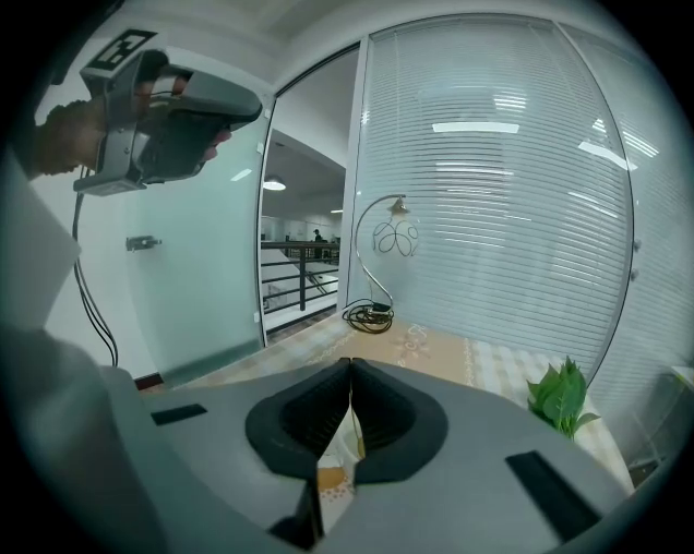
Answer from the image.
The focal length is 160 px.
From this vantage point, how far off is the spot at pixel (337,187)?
The scene depth at the spot at pixel (337,187) is 3.10 m.
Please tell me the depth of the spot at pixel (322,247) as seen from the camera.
The spot at pixel (322,247) has a depth from the camera of 2.39 m.
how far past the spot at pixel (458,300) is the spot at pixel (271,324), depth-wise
From the viewpoint, the spot at pixel (271,324) is farther than the spot at pixel (458,300) by approximately 1.37 m.
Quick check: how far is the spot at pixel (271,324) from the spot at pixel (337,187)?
The 3D distance between the spot at pixel (271,324) and the spot at pixel (337,187) comes to 2.80 m.
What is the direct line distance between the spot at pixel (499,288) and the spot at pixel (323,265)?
The distance separating the spot at pixel (499,288) and the spot at pixel (323,265) is roughly 2.56 m.
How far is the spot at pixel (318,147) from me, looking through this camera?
The distance between the lens and the spot at pixel (318,147) is 1.68 m.
